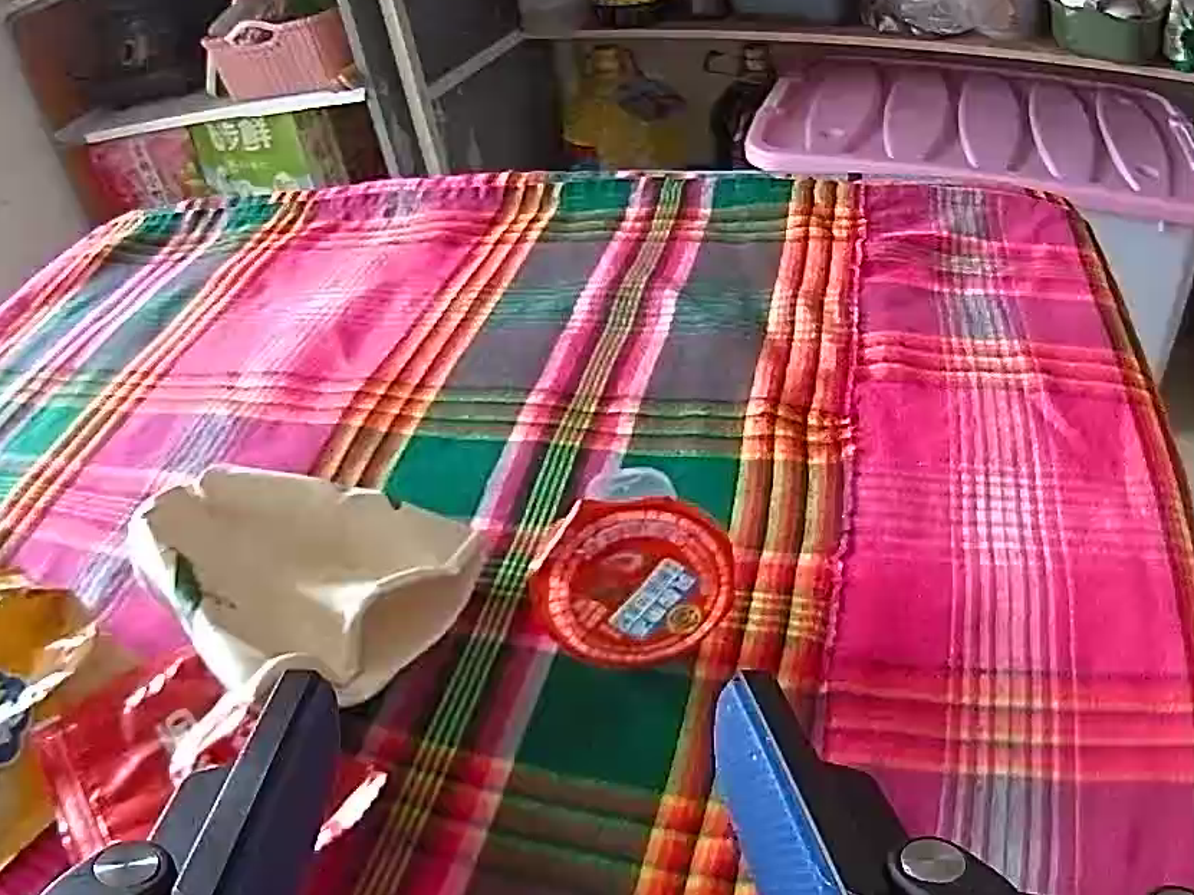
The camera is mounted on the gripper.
- If x-coordinates increased from the right edge toward the left edge, would the red wrapper at x=125, y=752 have a higher x-coordinate than the red lid?
a: yes b: no
- a: yes
- If this photo were cut into a left photo and a right photo, which one, left or right, would the white wrapper at x=312, y=579 mostly fit into?
a: left b: right
- a: left
- Compared with panning right, does panning the camera left carry less or more chance of the red wrapper at x=125, y=752 blocking the middle of the view?
a: less b: more
- b: more
- Scanning this photo from top to bottom, which of the red wrapper at x=125, y=752 or the white wrapper at x=312, y=579 do you reach last?
a: the white wrapper b: the red wrapper
- b: the red wrapper
- After mirroring the image horizontally, which of the two has the smaller x coordinate, the red lid or the white wrapper at x=312, y=579?
a: the red lid b: the white wrapper
- a: the red lid
